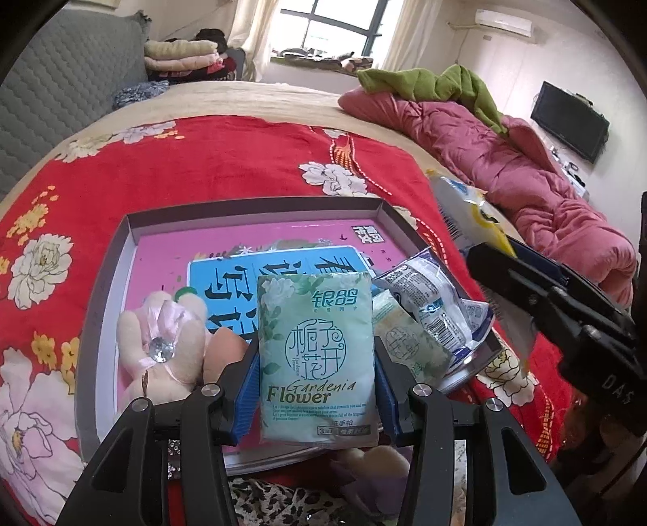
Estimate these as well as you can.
(1) How far is it from the beige plush toy at x=162, y=344 over to the point at x=191, y=376? I need it in inches. Digits only.
Solution: 1.0
(2) camera to the red floral blanket at x=227, y=162 distance pls
I need it in inches. Digits only.
Solution: 13.0
(3) Determine whether the grey-walled tray at x=250, y=204 is positioned at a distance of less than 20 inches from the camera.
Solution: Yes.
(4) quick q: the green tissue pack at x=319, y=356 under 1.8 inches from the cam?
Solution: No.
(5) Estimate the depth separation of the point at x=275, y=126 relative to the beige plush toy at x=162, y=344. I need it in inches. Digits only.
Solution: 13.0
(6) Work out whether the point at x=159, y=421 or the point at x=533, y=255 is the more distant one.
Solution: point at x=533, y=255
(7) What depth does the camera see the point at x=157, y=364 at? I need it in inches. Digits only.
Solution: 4.4
(8) How much depth separates the point at x=191, y=376 from the point at x=364, y=268? I need it in inches. Digits only.
Solution: 5.2
